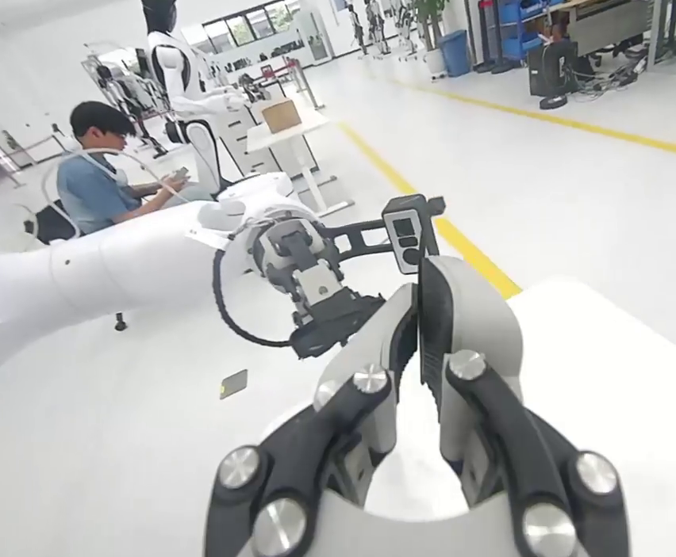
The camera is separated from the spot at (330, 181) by 3438mm.
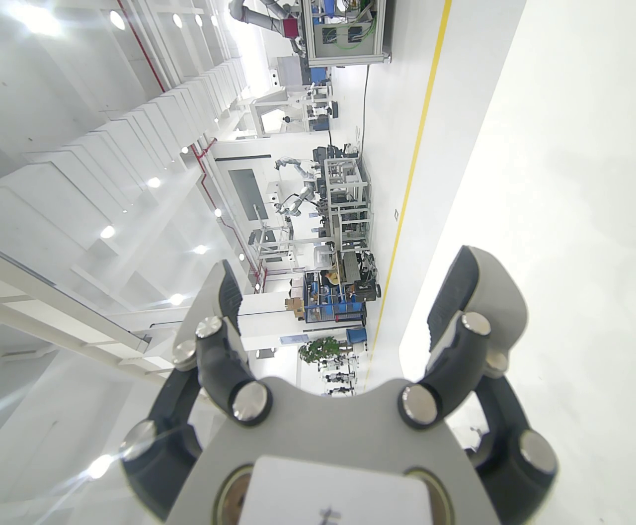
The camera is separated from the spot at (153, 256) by 3999mm.
